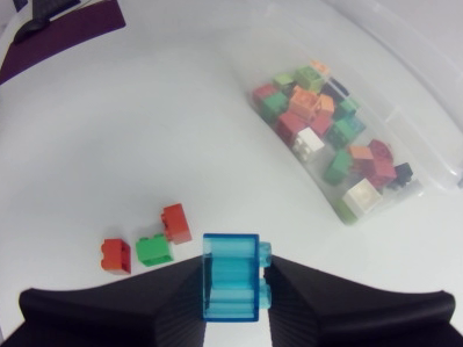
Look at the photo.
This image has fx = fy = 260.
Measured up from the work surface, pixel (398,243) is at 0.0 cm.
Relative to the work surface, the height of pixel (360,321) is 22.6 cm.
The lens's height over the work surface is 27.3 cm.
